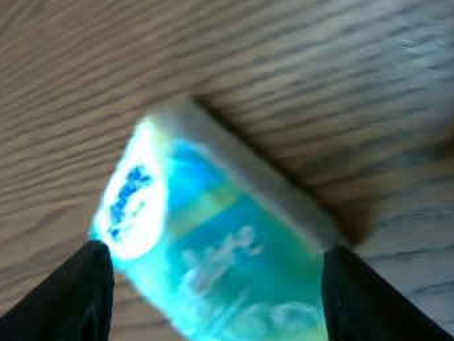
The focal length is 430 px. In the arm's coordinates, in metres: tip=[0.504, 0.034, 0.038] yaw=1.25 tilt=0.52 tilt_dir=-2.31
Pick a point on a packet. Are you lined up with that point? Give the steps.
Packet: pixel (204, 236)
Where the gripper would land: (256, 233)
Offset right in the picture ≈ -0.013 m
Offset up in the picture ≈ -0.002 m
Picture right, in the arm's axes = (cos(yaw), sin(yaw)) = (cos(1.25), sin(1.25)) = (0.315, 0.949)
Picture up, in the arm's axes = (-sin(yaw), cos(yaw)) = (-0.949, 0.315)
Move = offset right * picture right + offset up * picture up = -0.013 * (0.315, 0.949) + (-0.002) * (-0.949, 0.315) = (-0.002, -0.013) m
New position = tip + move = (0.504, 0.034) + (-0.002, -0.013) = (0.502, 0.021) m
Length of the move = sqrt((-0.002)^2 + (-0.013)^2) = 0.013 m
Lined up (within 0.02 m)? 0.013 < 0.02, so yes
